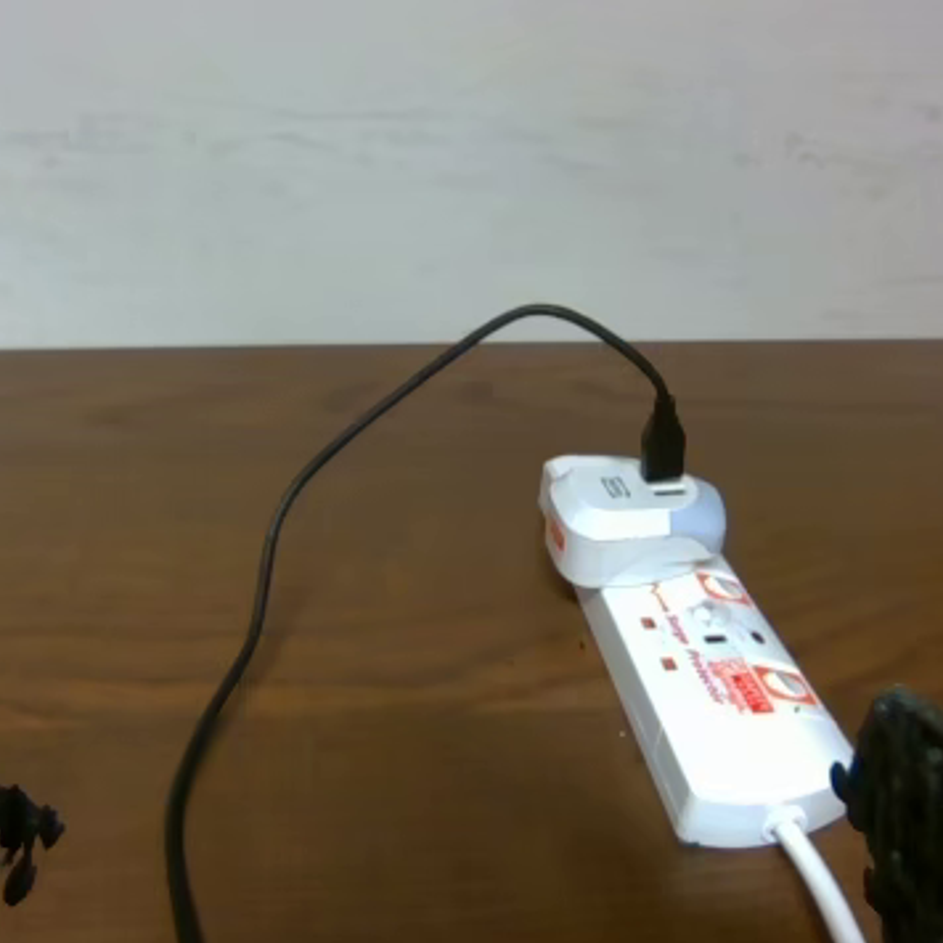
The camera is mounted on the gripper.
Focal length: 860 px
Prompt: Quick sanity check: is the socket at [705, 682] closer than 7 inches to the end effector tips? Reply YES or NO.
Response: NO

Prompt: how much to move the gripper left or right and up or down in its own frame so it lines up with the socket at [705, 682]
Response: right: 4.2 inches / down: 4.8 inches

